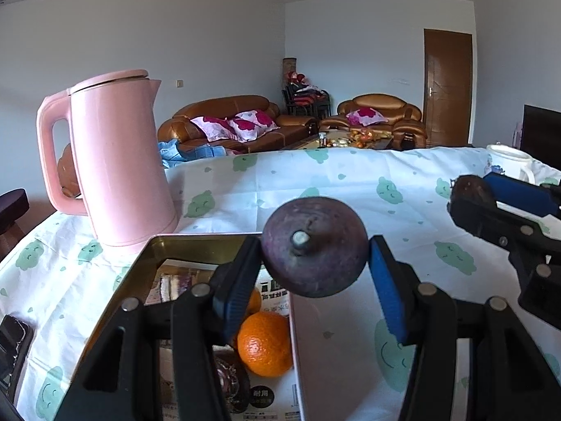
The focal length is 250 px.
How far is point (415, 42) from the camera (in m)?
3.60
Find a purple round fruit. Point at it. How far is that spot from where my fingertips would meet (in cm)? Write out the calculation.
Where the fingertips would meet: pixel (313, 242), depth ~ 13.1 cm
Purple round fruit: pixel (315, 252), depth ~ 9.7 cm
Ahead = object depth - fingertip depth = 9.7 - 13.1 = -3.4 cm
Right of the fingertips ~ 0.1 cm
Down from the fingertips ~ -0.5 cm
Total distance = sqrt(ahead**2 + right**2 + down**2) = sqrt((-3.4)**2 + 0.1**2 + (-0.5)**2) = 3.4 cm
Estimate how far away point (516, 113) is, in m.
2.15
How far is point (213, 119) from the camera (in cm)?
241.2
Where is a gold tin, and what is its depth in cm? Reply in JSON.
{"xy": [157, 246], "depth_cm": 22.8}
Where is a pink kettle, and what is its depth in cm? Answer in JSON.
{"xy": [116, 160], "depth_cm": 23.1}
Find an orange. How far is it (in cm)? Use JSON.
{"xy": [265, 344], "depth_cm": 12.6}
